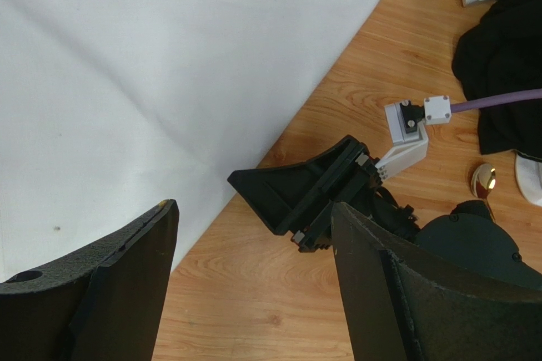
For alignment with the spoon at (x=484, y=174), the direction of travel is right.
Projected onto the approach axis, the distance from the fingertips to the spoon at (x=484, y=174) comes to 0.20 meters.
